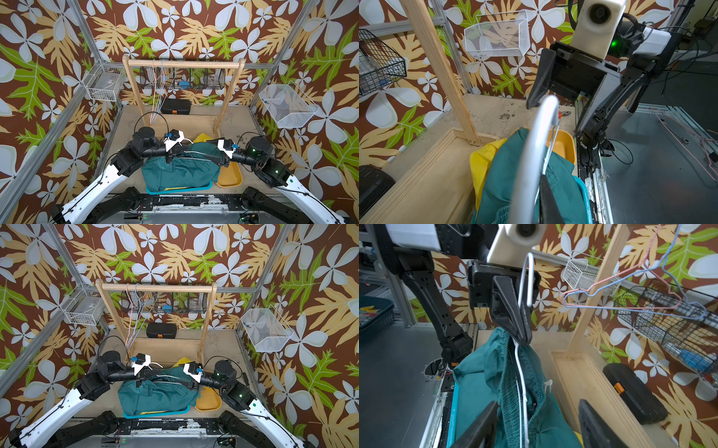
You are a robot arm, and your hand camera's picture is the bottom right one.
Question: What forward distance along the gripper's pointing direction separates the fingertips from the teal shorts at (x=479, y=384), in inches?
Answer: Still 6.4 in.

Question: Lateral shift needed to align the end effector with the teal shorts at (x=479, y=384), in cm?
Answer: About 14.5 cm to the left.

